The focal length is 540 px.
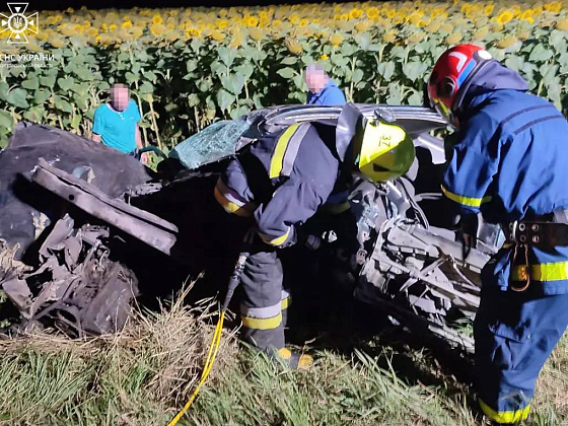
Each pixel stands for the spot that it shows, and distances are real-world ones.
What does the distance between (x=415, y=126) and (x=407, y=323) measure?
50.1 inches

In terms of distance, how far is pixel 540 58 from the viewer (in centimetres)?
552

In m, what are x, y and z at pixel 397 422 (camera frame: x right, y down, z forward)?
(0.59, 1.09, 2.80)

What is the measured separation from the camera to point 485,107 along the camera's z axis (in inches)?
96.6

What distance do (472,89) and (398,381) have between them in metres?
1.65

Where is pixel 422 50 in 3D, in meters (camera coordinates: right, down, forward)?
(1.43, -1.68, 5.56)

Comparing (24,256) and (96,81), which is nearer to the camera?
(24,256)

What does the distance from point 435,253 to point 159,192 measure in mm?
1806

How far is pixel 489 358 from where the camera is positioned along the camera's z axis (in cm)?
270

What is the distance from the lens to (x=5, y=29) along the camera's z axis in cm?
796

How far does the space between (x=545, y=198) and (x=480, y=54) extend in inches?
29.7

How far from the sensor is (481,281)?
9.29 feet

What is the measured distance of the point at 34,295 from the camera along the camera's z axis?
3.39 metres

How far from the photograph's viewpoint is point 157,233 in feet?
10.7

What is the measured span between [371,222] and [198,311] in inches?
49.7

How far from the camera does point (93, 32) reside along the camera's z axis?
7.14 meters

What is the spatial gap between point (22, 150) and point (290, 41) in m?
3.08

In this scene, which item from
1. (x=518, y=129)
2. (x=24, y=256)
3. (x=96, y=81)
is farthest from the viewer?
(x=96, y=81)

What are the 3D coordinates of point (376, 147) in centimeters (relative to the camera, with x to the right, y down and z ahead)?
(47, -33, 270)

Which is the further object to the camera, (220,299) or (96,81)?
(96,81)

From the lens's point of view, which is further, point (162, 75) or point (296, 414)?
point (162, 75)

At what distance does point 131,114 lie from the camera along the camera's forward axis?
5736 millimetres

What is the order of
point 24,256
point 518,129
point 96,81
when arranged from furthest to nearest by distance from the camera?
1. point 96,81
2. point 24,256
3. point 518,129
